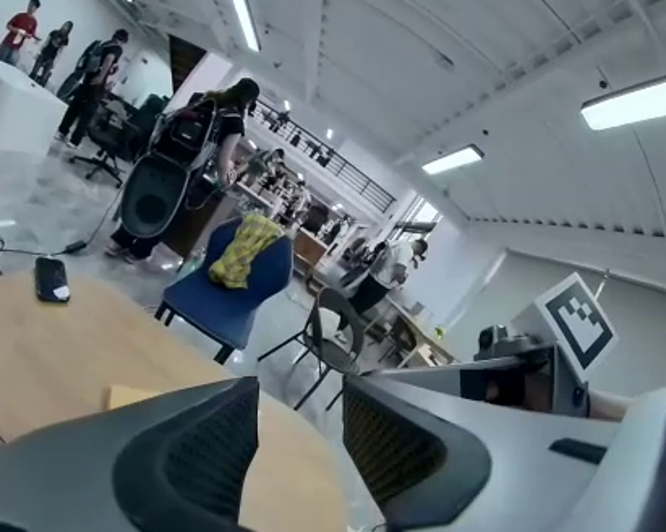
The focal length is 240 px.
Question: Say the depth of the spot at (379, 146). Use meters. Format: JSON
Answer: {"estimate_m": 3.96}

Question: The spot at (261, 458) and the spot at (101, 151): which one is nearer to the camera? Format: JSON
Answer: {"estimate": "spot at (261, 458)"}

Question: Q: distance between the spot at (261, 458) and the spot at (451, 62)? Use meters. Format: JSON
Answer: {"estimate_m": 2.87}

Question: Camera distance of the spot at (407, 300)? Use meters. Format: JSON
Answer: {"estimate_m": 4.50}

